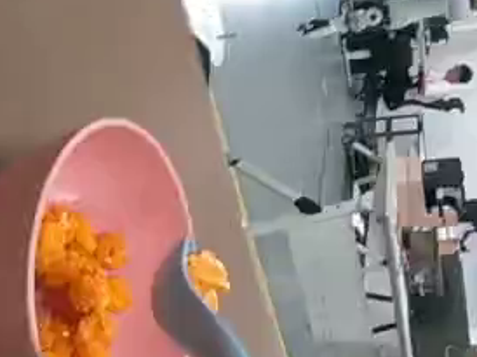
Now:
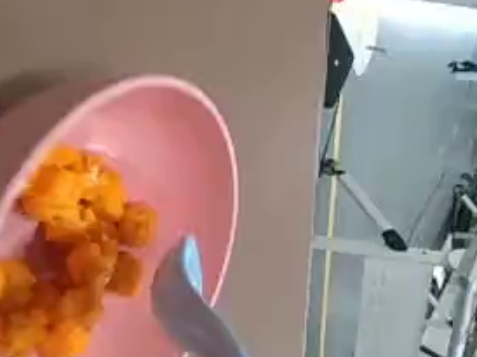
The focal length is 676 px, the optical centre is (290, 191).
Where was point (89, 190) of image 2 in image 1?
[67, 234]
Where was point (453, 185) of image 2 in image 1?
[340, 137]
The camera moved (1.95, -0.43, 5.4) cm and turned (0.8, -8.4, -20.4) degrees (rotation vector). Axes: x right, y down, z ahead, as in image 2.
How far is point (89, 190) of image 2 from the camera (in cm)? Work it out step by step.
Same point in image 1: (67, 234)
Lens distortion: small
With the camera's turn undone = (67, 234) rotated by (-0.8, 8.4, 20.4) degrees = (168, 181)
Shift in x = 168 - 89 = 79 px
Pixels from centre = 168 - 290 = -122 px
Depth = (focal length * move right - pixels from centre * move ahead) / shift = (676 * 1.95 - (-122) * 5.4) / 79 = (1318.2 - (-658.8)) / 79 = 1977 / 79 = 25.0 cm
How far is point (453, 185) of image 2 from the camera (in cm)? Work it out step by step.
Same point in image 1: (340, 137)
Lens distortion: small
With the camera's turn undone = (340, 137) rotated by (-0.8, 8.4, 20.4) degrees = (454, 184)
Shift in x = 454 - 453 = 1 px, too small to triangulate
Depth: about 627.6 cm
